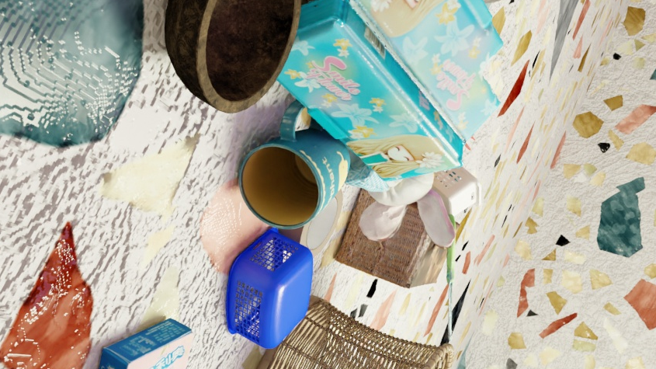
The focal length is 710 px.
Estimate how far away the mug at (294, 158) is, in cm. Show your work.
Edges: (329, 134), (256, 216)
Real size parallel to the image plane ~ 10.5 cm
Size in the image = sqrt((329 - 256)**2 + (216 - 134)**2) = 110 px
Depth = focal length * real size / size in the image = 710 * 10.5 / 110 = 67.8 cm
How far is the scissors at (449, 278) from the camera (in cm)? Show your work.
Edges: (451, 217), (449, 342)
Real size parallel to the image plane ~ 16.6 cm
Size in the image = sqrt((451 - 449)**2 + (342 - 217)**2) = 125 px
Depth = focal length * real size / size in the image = 710 * 16.6 / 125 = 94.3 cm
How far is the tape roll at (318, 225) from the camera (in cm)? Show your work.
Edges: (282, 234), (342, 194)
Real size parallel to the image plane ~ 8.3 cm
Size in the image = sqrt((342 - 282)**2 + (234 - 194)**2) = 72 px
Depth = focal length * real size / size in the image = 710 * 8.3 / 72 = 81.8 cm
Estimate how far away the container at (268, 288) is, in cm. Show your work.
Edges: (271, 228), (270, 348)
Real size parallel to the image plane ~ 13.0 cm
Size in the image = sqrt((271 - 270)**2 + (348 - 228)**2) = 120 px
Depth = focal length * real size / size in the image = 710 * 13.0 / 120 = 76.9 cm
